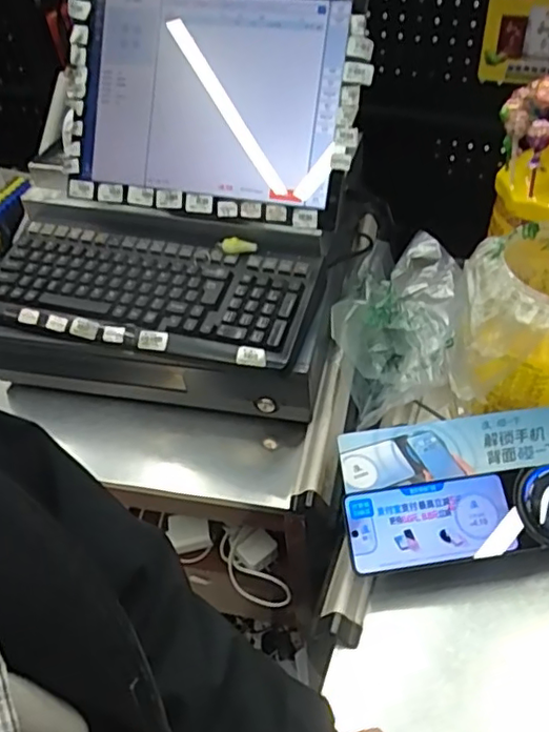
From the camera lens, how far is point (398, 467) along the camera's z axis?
59.3 cm

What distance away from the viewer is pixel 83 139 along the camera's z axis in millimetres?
732

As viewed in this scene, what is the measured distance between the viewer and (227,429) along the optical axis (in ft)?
2.413

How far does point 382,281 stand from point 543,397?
0.991 feet

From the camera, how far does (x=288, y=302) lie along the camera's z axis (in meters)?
0.653

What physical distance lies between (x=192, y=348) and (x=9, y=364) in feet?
0.846

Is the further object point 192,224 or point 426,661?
point 192,224

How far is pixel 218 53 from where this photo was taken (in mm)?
718

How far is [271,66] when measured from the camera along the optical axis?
72.6 cm

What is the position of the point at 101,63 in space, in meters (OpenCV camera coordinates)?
(-0.199, -0.348, 0.681)

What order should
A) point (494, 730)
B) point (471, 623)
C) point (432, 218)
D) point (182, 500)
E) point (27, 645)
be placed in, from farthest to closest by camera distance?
point (432, 218)
point (182, 500)
point (471, 623)
point (494, 730)
point (27, 645)

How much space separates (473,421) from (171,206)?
0.411m

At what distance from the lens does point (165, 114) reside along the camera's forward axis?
75.4cm

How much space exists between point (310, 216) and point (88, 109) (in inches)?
12.07

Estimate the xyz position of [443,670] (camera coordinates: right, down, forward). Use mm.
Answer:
(151, 271, 548)

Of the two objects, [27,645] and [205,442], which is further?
[205,442]

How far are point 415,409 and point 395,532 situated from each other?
18.4cm

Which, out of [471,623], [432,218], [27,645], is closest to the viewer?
[27,645]

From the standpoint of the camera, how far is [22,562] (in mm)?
226

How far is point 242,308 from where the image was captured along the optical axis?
650 millimetres

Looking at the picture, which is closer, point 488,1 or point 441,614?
point 441,614

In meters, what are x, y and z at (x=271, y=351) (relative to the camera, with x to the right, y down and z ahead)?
(-0.002, -0.015, 0.624)

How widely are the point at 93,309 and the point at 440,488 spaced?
0.421 meters
